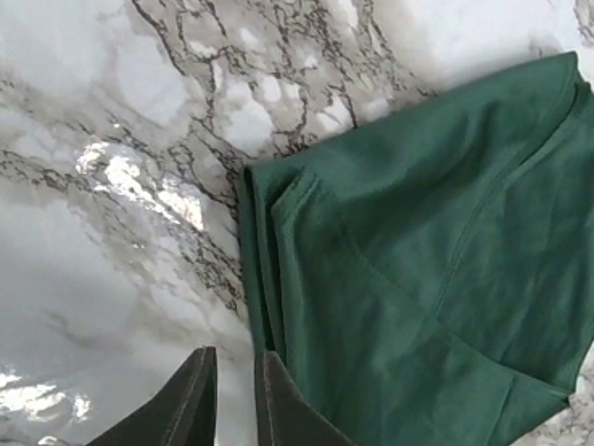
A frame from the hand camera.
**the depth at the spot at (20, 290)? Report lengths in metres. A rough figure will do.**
approx. 0.22 m

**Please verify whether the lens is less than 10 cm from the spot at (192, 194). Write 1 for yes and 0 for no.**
0

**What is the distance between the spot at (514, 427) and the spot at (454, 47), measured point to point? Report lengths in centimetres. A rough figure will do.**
approx. 24 cm

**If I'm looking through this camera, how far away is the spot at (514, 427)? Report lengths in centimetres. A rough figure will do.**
approx. 40 cm

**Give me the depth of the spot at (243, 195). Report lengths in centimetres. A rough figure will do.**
approx. 25 cm

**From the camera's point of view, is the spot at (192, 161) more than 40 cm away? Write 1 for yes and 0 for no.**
0

